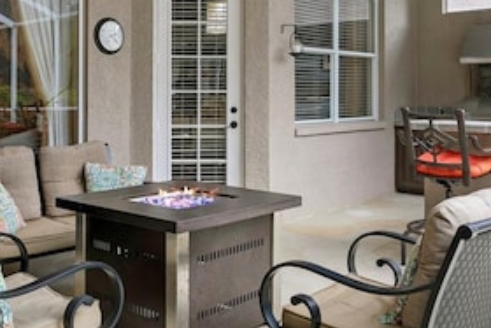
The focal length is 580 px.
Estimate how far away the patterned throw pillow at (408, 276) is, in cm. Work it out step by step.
Opposite edges: (418, 252), (385, 324)
Physical size ≈ 29.9 cm
Size in the image = √((418 - 385)² + (324 - 252)²) = 79 px
Distance from the camera = focal length · physical size / size in the image = 580 · 29.9 / 79 = 219.5 cm
